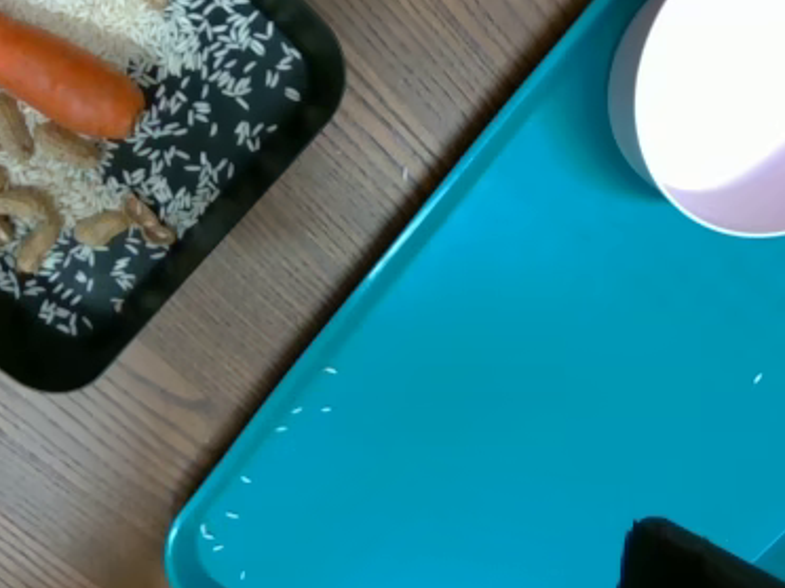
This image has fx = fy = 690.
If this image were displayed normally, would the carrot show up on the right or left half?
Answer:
Left
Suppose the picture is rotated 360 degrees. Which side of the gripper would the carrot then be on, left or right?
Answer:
Left
